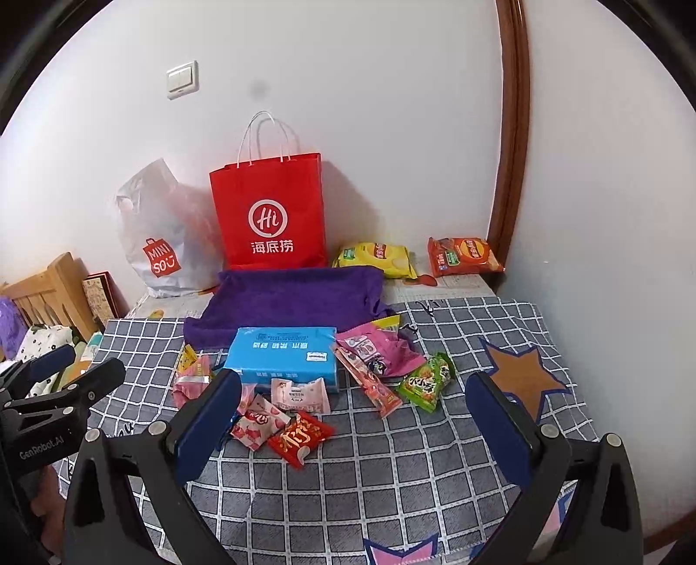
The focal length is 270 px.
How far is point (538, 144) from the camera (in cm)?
43.8
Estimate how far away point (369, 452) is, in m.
0.276
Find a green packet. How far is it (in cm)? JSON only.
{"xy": [424, 383], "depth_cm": 32.8}
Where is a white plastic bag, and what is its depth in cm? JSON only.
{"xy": [168, 222], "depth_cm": 44.6}
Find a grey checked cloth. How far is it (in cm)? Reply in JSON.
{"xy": [399, 479], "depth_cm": 25.0}
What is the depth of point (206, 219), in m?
0.563
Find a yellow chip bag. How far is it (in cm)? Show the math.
Location: (387, 257)
Endpoints: (338, 255), (410, 263)
Span in pixels = sqrt((410 - 338)^2 + (263 - 255)^2) = 72 px
Physical span ≈ 16.7 cm
Distance = focal length * physical span / span in pixels = 270 * 16.7 / 72 = 62.6 cm
